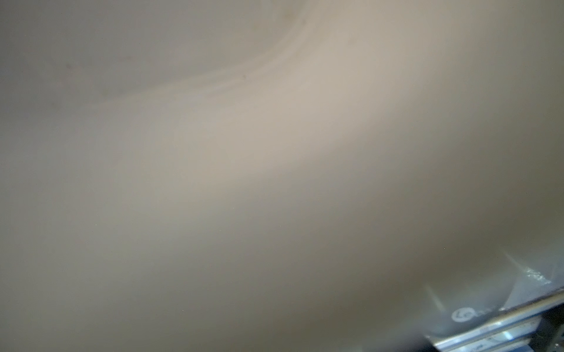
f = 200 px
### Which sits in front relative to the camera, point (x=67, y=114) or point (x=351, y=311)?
point (x=67, y=114)

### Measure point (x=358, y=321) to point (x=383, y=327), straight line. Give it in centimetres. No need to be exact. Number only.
9

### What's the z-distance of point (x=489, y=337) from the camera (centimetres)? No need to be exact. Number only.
17

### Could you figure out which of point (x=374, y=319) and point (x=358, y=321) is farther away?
point (x=358, y=321)

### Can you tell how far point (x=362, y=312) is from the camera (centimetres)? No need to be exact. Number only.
8

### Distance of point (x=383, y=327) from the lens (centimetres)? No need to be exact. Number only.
6

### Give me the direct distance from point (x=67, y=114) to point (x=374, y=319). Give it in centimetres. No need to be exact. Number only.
12

